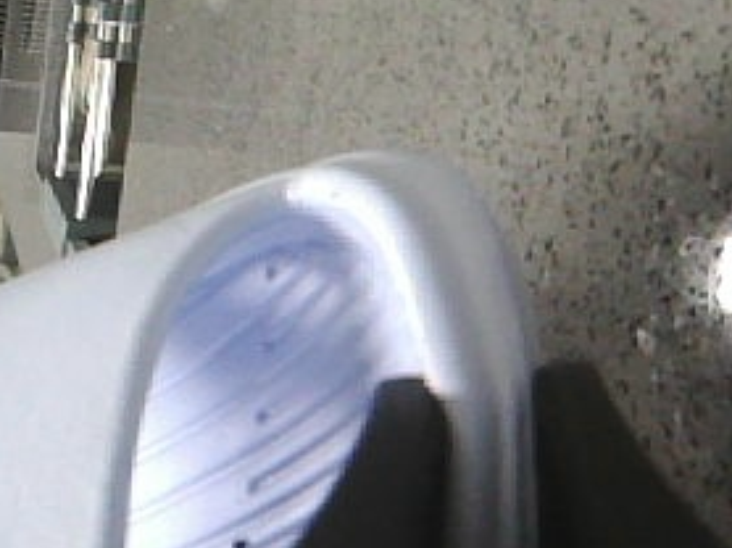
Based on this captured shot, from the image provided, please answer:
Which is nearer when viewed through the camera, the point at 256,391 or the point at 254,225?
the point at 254,225

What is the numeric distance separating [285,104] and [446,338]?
0.37 metres

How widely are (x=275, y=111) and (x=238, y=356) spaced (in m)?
0.31

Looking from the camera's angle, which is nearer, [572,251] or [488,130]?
[572,251]

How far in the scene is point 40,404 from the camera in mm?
150

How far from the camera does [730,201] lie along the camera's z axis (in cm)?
20.9

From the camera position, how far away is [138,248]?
0.16 metres

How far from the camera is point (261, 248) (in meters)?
0.17

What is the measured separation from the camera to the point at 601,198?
0.25 meters

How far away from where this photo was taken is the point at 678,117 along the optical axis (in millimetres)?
225

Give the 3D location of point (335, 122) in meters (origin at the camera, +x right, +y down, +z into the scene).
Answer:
(-0.010, -0.048, 0.414)

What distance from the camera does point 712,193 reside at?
0.21m

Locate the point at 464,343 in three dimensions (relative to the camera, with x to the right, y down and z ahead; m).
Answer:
(0.009, 0.006, 0.113)

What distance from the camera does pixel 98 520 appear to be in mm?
137

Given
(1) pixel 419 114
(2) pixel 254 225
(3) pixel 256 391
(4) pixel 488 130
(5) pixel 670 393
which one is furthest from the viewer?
(1) pixel 419 114

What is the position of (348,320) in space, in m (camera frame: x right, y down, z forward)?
(-0.002, 0.006, 0.169)

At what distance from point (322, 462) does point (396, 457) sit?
0.259 ft

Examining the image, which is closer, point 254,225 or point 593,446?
point 593,446

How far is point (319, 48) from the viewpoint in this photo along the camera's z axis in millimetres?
436

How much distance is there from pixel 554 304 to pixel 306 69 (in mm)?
209

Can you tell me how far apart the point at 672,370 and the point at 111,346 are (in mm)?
110

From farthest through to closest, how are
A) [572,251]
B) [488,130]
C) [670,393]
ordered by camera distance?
[488,130] > [572,251] > [670,393]

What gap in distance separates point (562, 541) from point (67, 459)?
0.07 meters
